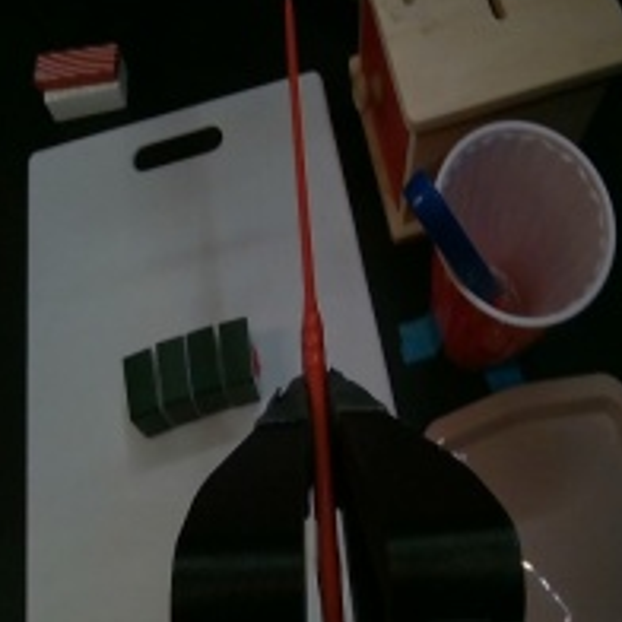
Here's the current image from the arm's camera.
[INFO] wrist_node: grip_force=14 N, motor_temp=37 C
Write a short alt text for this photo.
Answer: A black gripper holds a thin upright object over a cutting board with a sliced toy food item, beside a cup, a wooden box and a tray.
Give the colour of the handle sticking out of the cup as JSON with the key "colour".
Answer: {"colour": "blue"}
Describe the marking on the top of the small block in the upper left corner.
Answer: It has thin, pale stripes running across it.
How far away from the viewer does the red cup at (522, 217) sit?
Answer: 33.9 centimeters
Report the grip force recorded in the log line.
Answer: 14 N
